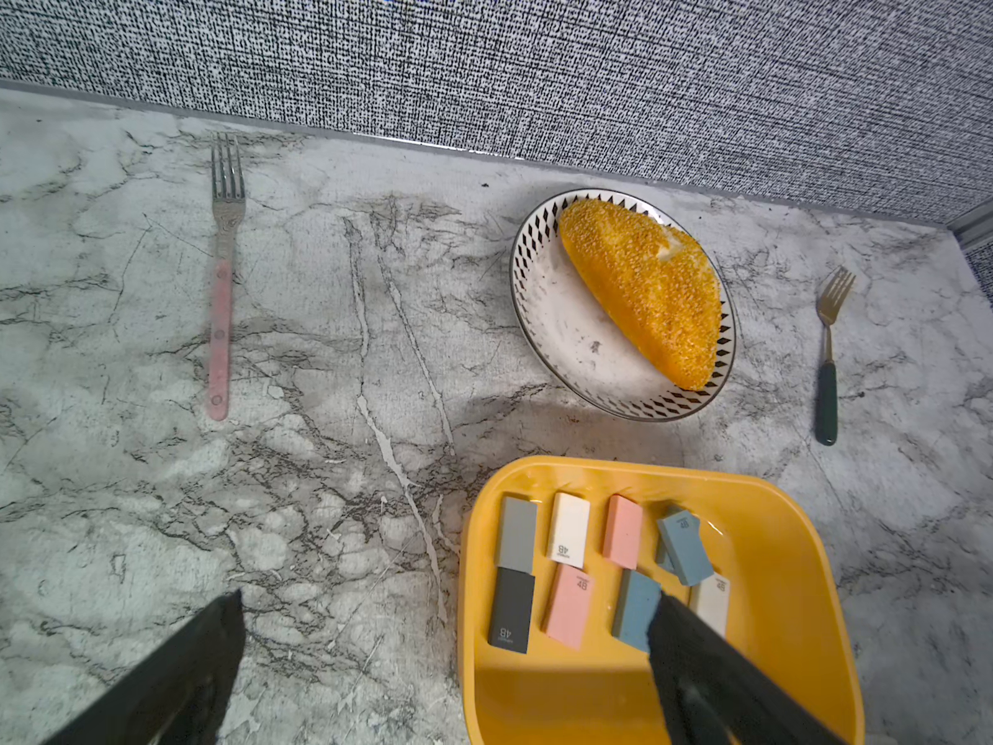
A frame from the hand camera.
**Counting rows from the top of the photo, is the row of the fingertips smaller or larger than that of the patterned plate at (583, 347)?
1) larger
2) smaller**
1) larger

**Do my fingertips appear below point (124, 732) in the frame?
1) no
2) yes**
1) no

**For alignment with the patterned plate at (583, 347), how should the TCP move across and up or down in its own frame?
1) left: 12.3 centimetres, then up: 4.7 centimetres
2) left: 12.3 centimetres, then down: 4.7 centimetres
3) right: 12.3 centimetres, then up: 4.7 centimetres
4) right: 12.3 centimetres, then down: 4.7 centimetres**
4) right: 12.3 centimetres, then down: 4.7 centimetres

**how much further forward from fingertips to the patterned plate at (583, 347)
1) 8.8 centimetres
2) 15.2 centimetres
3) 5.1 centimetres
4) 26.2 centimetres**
4) 26.2 centimetres

